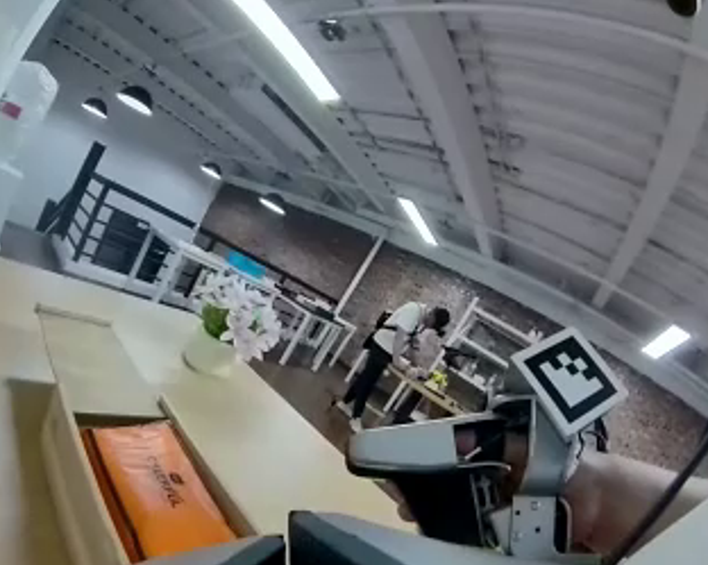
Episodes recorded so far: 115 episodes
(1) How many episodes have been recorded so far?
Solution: So far, 115 episodes have been recorded.
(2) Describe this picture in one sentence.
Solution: A tilted view of a large room with a brick wall and a white beamed ceiling shows a pale tabletop holding an open box with an orange packet and a vase of white flowers, a gripper device with a black-and-white marker in front, and a person leaning over a table in the background.
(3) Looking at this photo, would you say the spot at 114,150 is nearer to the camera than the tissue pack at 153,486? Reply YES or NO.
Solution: NO.
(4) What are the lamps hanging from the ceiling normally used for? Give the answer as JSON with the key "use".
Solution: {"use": "lighting the room"}
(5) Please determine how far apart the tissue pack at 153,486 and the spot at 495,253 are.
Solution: 17.1 feet.
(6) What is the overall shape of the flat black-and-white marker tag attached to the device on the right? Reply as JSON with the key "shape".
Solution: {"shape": "square"}
